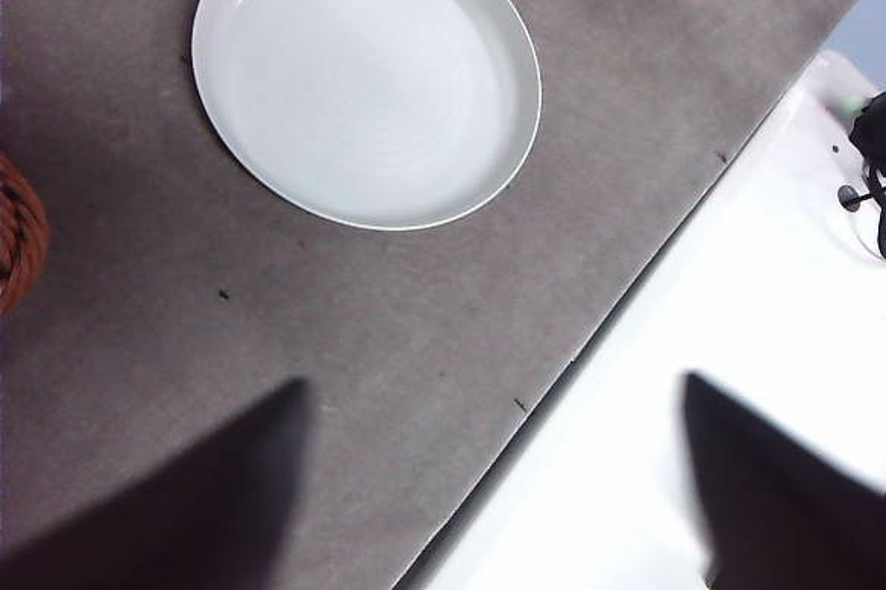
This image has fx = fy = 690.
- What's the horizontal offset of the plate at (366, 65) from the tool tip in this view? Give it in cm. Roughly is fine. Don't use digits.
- Seven centimetres left.
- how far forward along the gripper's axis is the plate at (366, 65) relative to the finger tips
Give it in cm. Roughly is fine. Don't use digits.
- Twenty-eight centimetres.
